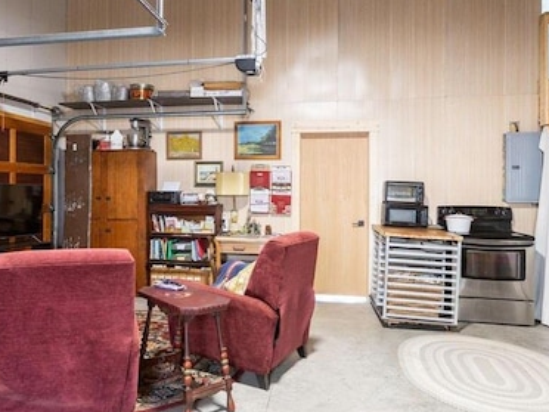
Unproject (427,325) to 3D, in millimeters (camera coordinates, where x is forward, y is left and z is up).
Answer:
(4597, -1514, -1208)

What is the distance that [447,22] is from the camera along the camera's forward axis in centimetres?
538

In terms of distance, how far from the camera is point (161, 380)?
9.71 ft

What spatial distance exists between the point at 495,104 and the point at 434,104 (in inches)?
25.7

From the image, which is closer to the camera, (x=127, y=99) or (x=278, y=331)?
(x=278, y=331)

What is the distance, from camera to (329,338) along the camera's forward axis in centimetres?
409

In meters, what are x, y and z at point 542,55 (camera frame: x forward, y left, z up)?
(5.15, -2.94, 1.69)

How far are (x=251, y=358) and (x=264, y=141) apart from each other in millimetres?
3211

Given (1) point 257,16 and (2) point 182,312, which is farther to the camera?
(1) point 257,16

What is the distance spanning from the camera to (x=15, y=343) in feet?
6.38

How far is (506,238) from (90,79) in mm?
5470

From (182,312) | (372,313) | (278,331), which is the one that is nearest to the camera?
(182,312)

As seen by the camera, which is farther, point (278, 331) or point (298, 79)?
point (298, 79)

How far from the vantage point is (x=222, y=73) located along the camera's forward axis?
5614 millimetres

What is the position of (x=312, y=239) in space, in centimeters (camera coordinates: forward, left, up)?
(324, -26, -25)

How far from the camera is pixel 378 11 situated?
544 cm

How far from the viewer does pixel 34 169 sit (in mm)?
5061

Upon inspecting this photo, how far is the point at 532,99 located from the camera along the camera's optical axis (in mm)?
5315

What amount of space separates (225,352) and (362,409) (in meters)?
0.92

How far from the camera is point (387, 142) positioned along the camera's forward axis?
17.9 feet

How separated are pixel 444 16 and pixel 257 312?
175 inches

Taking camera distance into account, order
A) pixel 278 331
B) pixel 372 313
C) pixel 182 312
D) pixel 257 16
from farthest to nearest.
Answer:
pixel 372 313 → pixel 257 16 → pixel 278 331 → pixel 182 312

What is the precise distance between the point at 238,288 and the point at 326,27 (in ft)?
12.4
